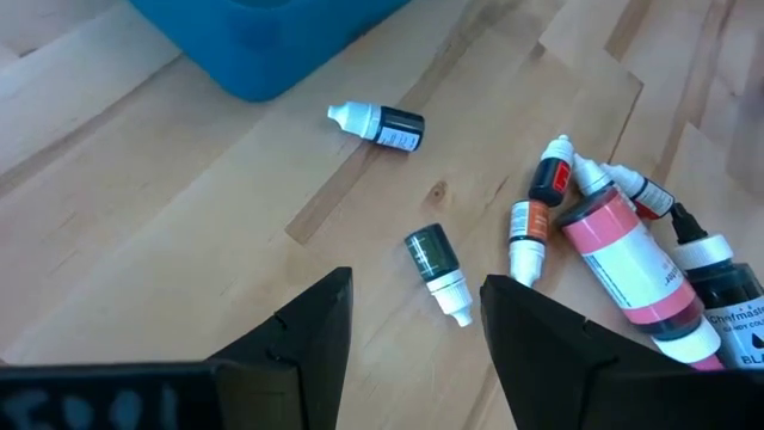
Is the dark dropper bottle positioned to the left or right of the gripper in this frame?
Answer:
right
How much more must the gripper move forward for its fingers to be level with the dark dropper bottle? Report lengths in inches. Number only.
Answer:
2.5
